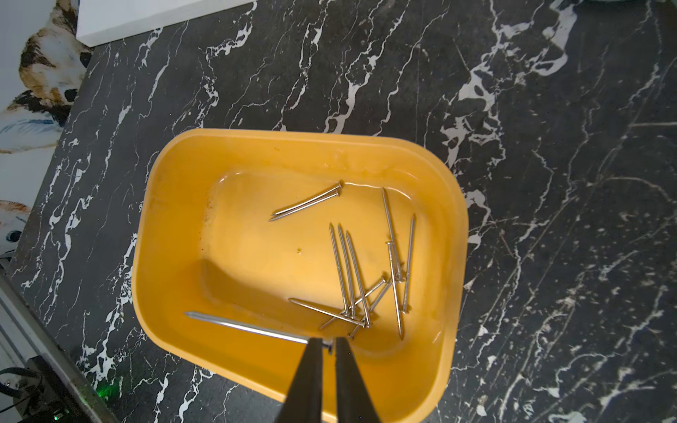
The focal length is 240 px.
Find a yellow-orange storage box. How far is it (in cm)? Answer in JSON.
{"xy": [146, 256], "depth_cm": 21.1}
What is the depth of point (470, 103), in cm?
19.6
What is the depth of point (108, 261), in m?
0.30
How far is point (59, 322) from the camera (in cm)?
32.2
